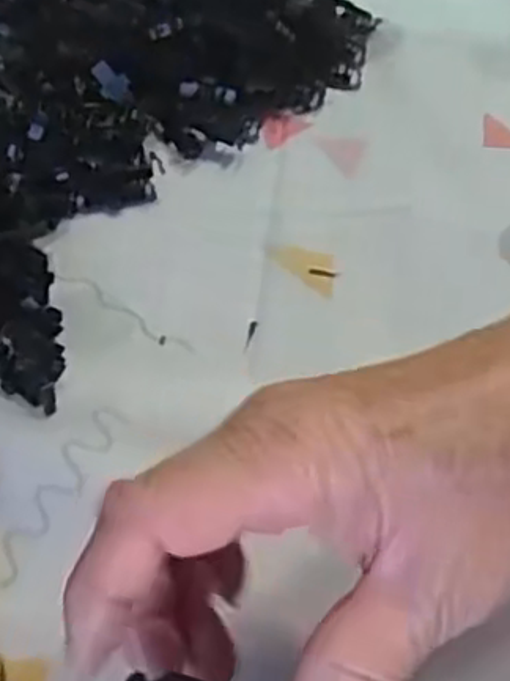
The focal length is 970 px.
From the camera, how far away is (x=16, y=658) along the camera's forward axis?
30.6 cm

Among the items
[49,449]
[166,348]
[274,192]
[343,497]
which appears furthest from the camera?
[274,192]

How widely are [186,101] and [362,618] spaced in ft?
0.93

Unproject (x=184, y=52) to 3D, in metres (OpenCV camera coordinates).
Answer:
(-0.032, -0.131, 0.429)

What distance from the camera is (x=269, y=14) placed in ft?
1.46

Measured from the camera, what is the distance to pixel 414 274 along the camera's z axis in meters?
0.41

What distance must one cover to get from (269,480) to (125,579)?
0.04 meters

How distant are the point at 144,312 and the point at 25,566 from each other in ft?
0.36

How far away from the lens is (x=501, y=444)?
229 mm

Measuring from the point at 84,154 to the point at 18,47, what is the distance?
62mm

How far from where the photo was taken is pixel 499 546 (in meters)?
0.23

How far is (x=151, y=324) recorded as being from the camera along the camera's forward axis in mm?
380

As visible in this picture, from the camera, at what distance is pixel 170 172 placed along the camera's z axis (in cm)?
42.1

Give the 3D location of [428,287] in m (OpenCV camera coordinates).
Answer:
(0.069, -0.022, 0.402)

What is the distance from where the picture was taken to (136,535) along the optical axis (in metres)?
0.22

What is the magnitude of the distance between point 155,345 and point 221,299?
0.03m

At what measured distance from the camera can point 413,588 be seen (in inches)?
8.98

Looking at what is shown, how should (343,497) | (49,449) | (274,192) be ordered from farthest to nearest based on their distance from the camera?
(274,192) > (49,449) > (343,497)

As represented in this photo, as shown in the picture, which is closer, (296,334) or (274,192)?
(296,334)

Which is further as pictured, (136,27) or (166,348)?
(136,27)

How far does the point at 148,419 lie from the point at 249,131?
0.16m

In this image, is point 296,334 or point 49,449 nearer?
point 49,449

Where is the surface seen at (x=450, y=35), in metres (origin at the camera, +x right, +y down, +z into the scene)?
(0.097, -0.153, 0.487)
